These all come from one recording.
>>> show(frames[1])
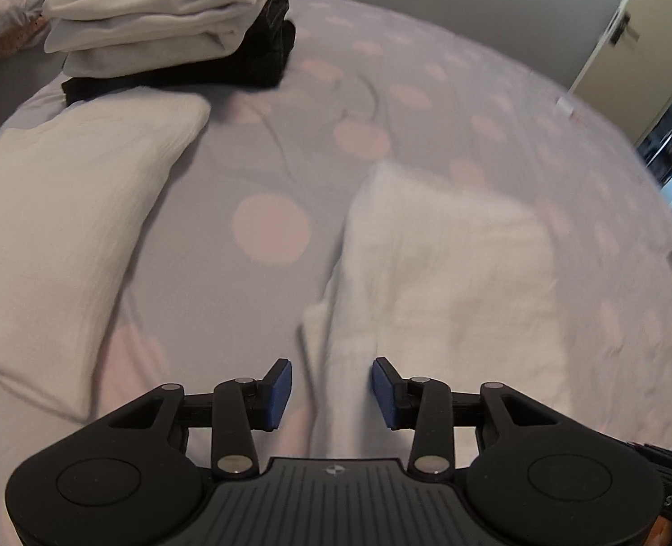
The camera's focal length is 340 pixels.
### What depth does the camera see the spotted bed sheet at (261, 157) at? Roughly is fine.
approx. 323 millimeters

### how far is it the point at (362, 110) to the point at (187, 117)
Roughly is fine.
approx. 228 millimeters

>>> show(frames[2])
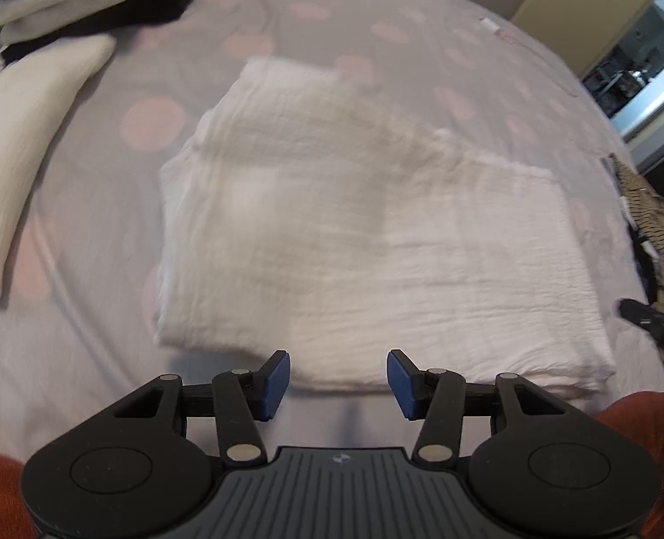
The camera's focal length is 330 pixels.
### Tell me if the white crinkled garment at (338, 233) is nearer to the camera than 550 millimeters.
yep

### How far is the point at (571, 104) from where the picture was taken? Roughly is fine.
approx. 640 millimeters

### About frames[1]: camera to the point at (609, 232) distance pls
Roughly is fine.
approx. 441 millimeters

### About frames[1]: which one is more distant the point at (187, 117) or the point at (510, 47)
the point at (510, 47)

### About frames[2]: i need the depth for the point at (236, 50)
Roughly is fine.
approx. 321 millimeters

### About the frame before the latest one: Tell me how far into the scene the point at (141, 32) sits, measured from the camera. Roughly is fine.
approx. 237 millimeters

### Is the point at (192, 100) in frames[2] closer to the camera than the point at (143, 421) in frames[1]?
nope

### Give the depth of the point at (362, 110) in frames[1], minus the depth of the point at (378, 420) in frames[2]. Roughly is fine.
190 millimeters

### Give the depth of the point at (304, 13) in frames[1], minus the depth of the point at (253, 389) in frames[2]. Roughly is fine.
527 millimeters

